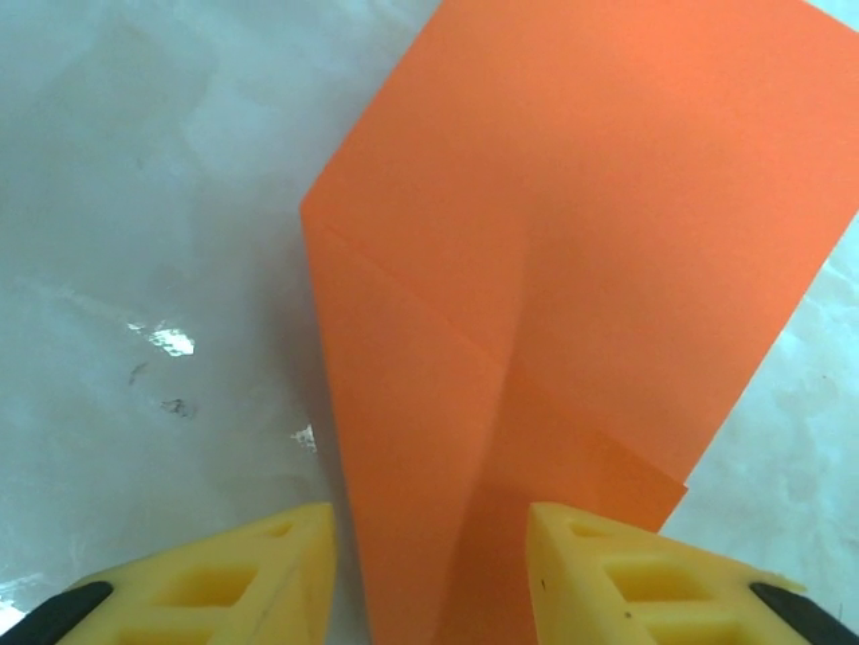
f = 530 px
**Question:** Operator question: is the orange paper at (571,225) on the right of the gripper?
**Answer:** Yes

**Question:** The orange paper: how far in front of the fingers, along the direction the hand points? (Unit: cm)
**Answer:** 2.7 cm

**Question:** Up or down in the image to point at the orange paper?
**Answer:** Up

